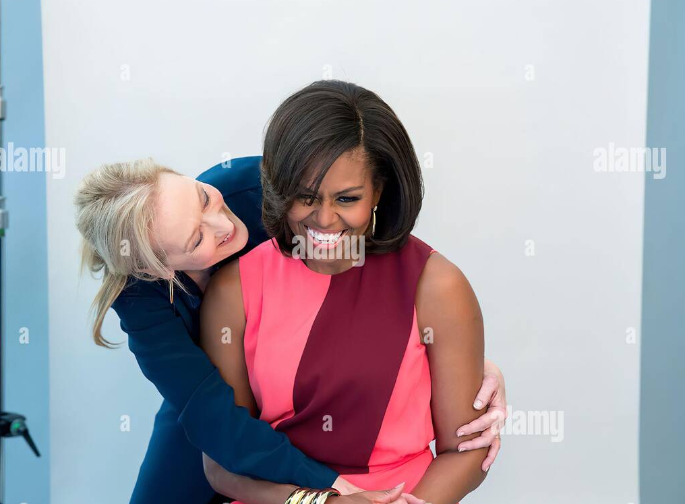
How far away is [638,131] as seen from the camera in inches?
100

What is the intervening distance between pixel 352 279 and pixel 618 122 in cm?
129

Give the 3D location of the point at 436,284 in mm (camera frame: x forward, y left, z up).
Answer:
(1611, -184, -63)

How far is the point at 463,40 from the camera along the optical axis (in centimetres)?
249

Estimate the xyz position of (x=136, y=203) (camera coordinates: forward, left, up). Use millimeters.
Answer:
(1563, 392, 92)

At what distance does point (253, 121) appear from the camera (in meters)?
2.49

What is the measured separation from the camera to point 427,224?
2.52 meters

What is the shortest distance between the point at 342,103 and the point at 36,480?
181cm

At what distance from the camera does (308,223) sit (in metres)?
1.57

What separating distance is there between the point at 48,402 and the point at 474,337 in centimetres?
157

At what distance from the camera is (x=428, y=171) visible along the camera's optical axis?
2.52 metres

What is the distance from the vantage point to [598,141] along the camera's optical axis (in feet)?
8.30

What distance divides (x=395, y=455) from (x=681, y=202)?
4.72ft

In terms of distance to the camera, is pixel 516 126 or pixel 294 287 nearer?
pixel 294 287

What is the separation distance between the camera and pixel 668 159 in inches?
101

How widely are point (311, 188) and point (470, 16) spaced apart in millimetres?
1243

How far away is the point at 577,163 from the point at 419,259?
3.60ft

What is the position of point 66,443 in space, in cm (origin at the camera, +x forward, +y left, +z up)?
(261, 89, -62)

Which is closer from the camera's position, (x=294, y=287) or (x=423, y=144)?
(x=294, y=287)

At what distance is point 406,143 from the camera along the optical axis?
1.55 m

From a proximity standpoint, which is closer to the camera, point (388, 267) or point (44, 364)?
point (388, 267)
